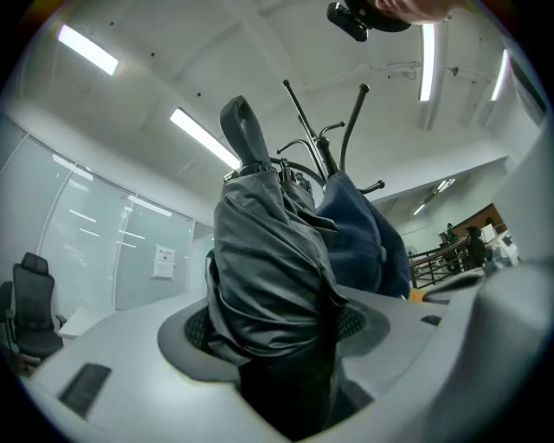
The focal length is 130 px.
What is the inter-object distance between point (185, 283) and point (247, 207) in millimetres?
2693

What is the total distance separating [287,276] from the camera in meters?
0.079

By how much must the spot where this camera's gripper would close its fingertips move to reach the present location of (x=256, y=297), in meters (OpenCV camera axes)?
(-0.020, -0.007, -0.037)

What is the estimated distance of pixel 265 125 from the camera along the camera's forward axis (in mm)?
2206

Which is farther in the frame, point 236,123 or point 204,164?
point 204,164

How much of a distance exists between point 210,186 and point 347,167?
318.0 cm

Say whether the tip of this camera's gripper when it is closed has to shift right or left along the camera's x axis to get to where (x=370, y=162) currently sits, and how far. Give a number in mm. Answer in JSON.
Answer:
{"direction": "right", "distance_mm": 2018}

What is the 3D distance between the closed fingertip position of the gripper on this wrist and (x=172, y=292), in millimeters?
2580

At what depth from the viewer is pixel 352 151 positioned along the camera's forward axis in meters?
2.509

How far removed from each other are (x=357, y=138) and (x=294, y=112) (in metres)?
1.467

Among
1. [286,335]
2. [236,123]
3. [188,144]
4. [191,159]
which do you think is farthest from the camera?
[191,159]

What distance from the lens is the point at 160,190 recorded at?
75.41 inches

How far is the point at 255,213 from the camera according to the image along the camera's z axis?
3.51 inches

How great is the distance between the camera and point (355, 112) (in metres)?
0.216

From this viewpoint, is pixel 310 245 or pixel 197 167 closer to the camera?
pixel 310 245

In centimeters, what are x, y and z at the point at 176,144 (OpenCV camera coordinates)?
(-189.0, -143.4, 188.9)

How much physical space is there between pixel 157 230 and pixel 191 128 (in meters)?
1.678

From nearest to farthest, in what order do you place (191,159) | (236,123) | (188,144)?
(236,123) < (188,144) < (191,159)

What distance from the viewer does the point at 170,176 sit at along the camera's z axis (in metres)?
2.130

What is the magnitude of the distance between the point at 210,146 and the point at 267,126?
1.249 metres

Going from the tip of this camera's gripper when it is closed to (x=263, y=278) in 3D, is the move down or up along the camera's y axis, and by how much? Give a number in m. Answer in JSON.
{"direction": "up", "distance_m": 0.018}

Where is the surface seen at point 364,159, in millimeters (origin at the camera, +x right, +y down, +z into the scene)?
(1942, -1361, 2415)

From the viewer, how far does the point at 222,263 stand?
0.083 metres

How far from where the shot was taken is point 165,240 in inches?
71.56

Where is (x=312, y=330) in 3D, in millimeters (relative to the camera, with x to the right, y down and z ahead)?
(24, 74, 71)

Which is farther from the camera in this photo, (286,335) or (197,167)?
(197,167)
